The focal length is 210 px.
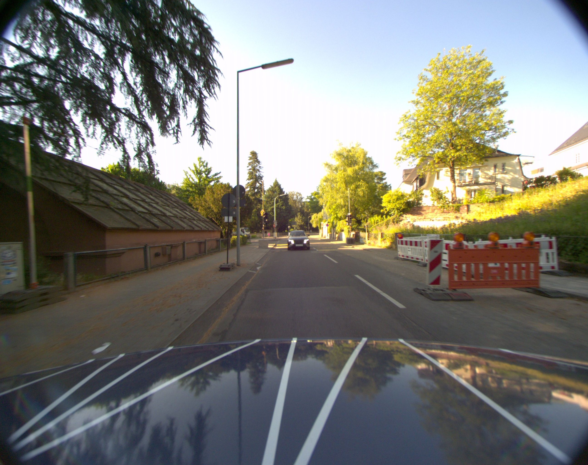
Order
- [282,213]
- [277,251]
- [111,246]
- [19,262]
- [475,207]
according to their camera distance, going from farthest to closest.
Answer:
[282,213], [475,207], [277,251], [111,246], [19,262]

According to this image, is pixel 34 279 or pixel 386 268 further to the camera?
pixel 386 268

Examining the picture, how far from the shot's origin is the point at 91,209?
24.0ft

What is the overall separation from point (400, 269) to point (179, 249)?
11.5m

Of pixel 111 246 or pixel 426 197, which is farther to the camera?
pixel 426 197

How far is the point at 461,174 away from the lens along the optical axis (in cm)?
2882

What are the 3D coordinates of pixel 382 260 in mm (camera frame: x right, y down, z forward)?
(4933, 1479, 11646)

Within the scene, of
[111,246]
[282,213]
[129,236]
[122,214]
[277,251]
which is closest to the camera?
[111,246]

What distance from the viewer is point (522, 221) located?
10725 mm

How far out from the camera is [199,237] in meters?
14.7

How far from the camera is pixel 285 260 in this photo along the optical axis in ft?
40.7

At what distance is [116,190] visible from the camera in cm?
1093

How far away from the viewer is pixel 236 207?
344 inches

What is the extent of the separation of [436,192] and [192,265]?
1093 inches

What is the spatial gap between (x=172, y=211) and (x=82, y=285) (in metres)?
9.65

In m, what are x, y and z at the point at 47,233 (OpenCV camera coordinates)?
(-8.10, -0.03, 6.74)

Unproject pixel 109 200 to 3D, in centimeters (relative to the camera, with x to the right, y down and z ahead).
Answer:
(-816, -150, 911)

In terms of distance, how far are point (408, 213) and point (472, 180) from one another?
1144 cm

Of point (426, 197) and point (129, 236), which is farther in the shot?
point (426, 197)

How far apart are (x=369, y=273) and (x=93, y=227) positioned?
9.85 meters

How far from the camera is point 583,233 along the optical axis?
761 cm

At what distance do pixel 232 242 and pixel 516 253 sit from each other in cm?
1831

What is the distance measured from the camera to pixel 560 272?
6010mm
